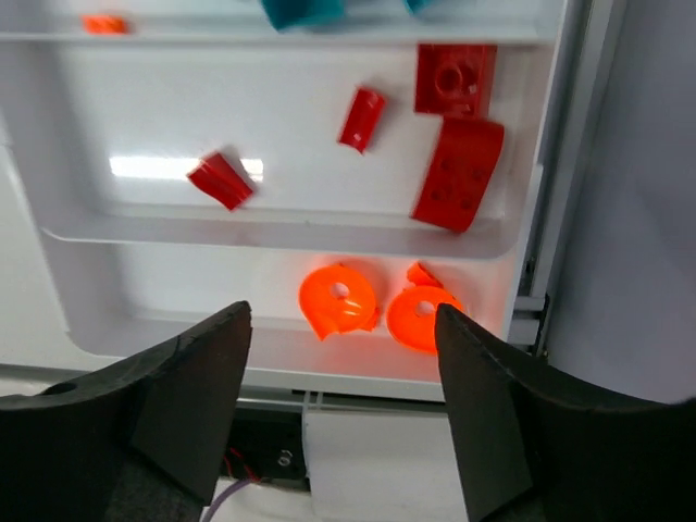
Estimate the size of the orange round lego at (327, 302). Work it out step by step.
Actual size ≈ 4.7 cm
Edges: (301, 308), (375, 292)
Size in the image = √((375 − 301)² + (308 − 292)²) = 76 px
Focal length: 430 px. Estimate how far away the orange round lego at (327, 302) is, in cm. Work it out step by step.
Distance = focal length × actual size / size in the image = 430 × 4.7 / 76 = 26.6 cm
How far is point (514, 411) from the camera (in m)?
0.072
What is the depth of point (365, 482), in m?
0.352
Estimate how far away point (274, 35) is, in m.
0.210
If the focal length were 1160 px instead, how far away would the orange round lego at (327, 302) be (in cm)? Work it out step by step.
Distance = focal length × actual size / size in the image = 1160 × 4.7 / 76 = 71.7 cm
